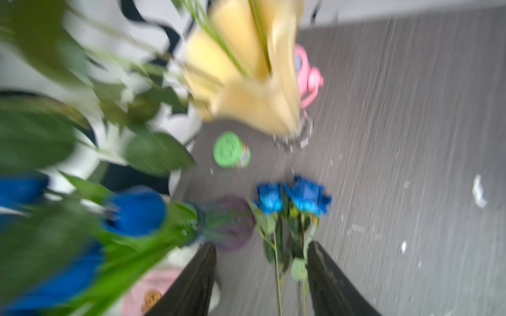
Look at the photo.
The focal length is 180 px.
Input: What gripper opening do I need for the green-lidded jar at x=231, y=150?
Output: About 0.079 m.
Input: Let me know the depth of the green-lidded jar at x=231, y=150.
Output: About 0.368 m.
